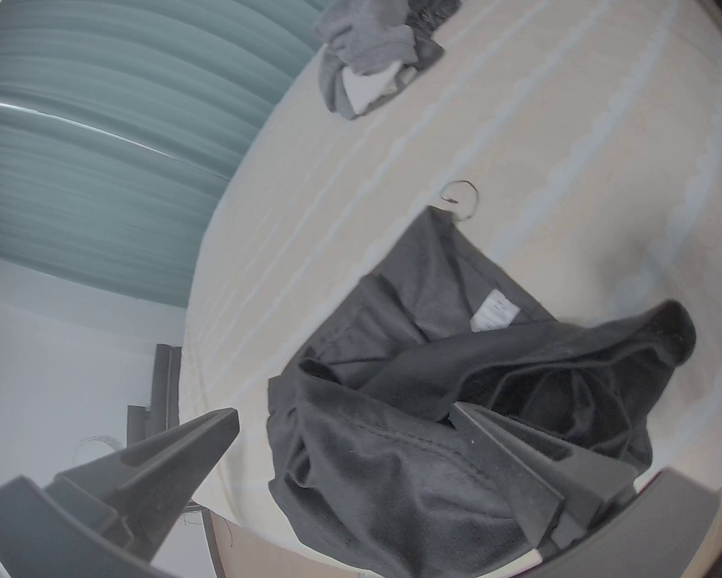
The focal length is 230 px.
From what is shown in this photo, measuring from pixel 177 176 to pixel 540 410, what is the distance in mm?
1892

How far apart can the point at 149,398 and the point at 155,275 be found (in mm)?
1193

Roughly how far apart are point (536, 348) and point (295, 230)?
12.76 inches

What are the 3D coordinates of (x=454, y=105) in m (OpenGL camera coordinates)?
(0.094, 0.178, -0.186)

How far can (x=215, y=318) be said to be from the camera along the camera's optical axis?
1.817 ft

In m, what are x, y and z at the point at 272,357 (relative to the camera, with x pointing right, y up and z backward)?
(-0.120, -0.094, -0.296)

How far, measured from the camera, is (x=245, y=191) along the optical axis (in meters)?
0.718

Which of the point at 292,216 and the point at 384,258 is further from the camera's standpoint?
the point at 292,216

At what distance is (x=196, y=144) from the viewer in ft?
3.600

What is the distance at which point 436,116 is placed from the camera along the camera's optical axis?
0.199 m

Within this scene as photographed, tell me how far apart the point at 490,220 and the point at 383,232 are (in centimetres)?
9.5

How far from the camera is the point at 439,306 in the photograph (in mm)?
147

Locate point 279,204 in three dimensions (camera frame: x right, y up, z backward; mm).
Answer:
(-154, 164, -418)

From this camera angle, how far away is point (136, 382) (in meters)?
1.527

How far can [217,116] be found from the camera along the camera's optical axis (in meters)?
1.027

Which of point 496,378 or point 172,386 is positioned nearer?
point 496,378

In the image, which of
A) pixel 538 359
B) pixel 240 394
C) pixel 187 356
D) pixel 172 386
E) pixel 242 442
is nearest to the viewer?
pixel 538 359

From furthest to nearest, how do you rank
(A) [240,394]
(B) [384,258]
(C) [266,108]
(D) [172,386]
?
(D) [172,386] > (C) [266,108] > (A) [240,394] > (B) [384,258]

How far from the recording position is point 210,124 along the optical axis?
1045 millimetres

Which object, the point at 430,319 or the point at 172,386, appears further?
the point at 172,386

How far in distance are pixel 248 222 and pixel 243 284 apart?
19.4cm

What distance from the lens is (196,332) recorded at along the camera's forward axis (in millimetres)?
707

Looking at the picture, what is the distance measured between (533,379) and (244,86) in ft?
5.373
